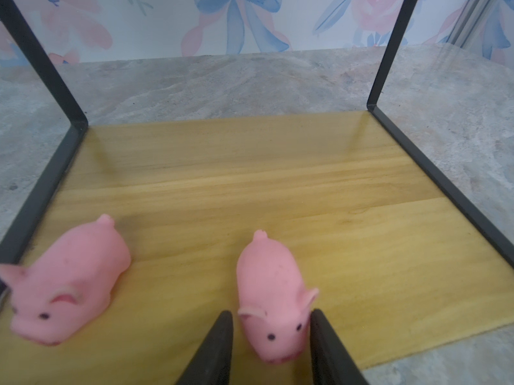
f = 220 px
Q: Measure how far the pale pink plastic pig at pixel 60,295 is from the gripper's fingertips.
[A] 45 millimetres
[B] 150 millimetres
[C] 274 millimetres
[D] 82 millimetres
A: D
